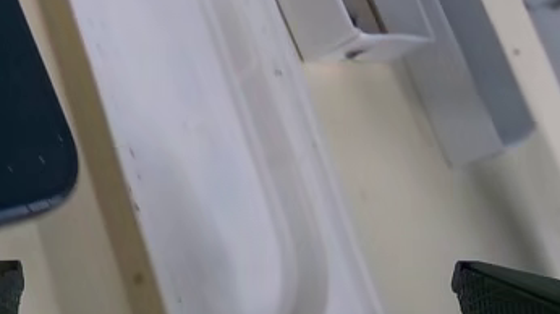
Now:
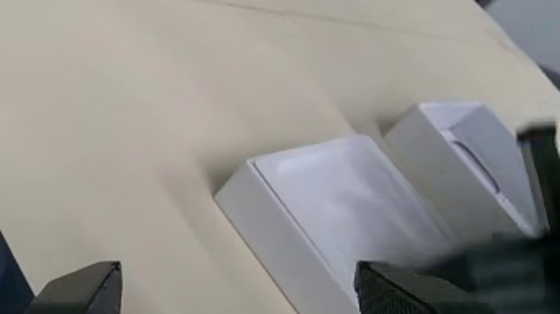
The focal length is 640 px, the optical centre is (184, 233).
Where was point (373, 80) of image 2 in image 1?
out of view
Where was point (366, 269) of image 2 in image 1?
on the gripper
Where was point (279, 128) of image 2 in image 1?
out of view
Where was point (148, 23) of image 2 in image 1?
out of view
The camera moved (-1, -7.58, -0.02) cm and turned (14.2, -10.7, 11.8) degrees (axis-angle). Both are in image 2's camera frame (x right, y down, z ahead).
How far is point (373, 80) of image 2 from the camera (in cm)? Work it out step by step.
In image 1: out of view, so can't triangulate
Depth by eye: about 37.8 cm
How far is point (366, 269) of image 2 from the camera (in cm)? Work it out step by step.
In image 1: it moves with the camera, so can't triangulate
Depth by eye: about 10.2 cm
